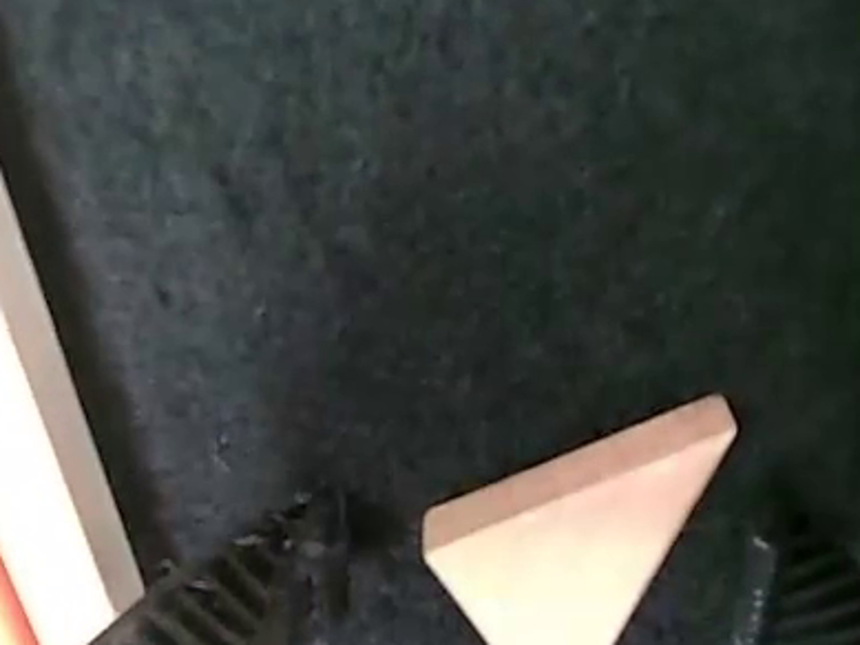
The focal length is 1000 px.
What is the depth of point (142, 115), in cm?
9.1
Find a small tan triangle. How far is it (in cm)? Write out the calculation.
Location: (571, 566)
Edges: (494, 483), (653, 576)
Size in pixels = √((653 - 494)² + (576 - 483)²) = 184 px
True size ≈ 2.1 cm
Distance = focal length · true size / size in pixels = 1000 · 2.1 / 184 = 11.4 cm
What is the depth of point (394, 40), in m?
0.087
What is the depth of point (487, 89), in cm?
8.9
